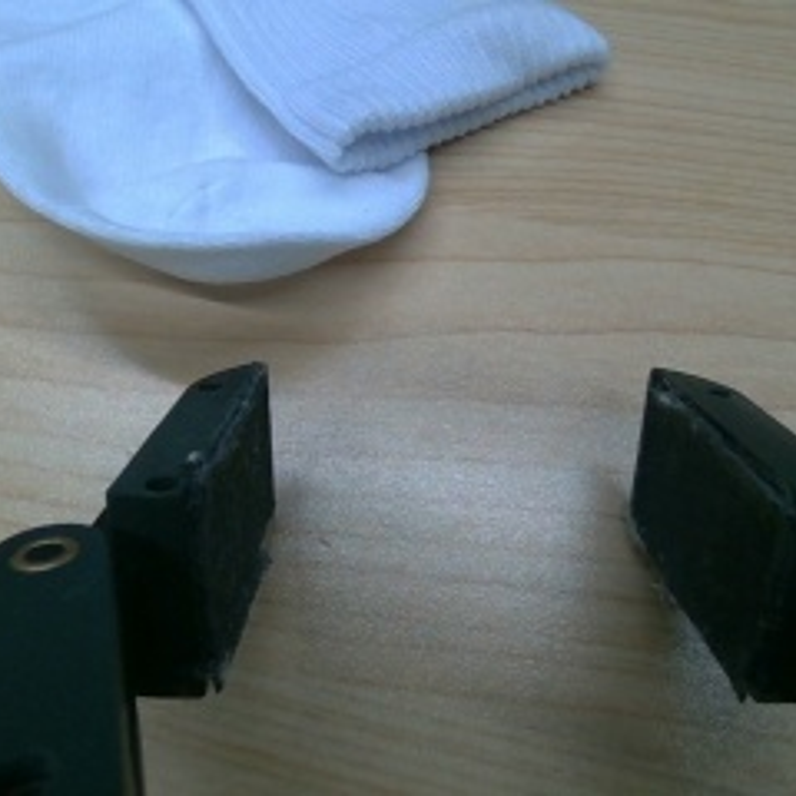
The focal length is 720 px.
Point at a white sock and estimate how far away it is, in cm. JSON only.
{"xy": [379, 74], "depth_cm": 13.0}
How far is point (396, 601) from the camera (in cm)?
9.9
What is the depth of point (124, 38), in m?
0.137
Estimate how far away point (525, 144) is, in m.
0.145
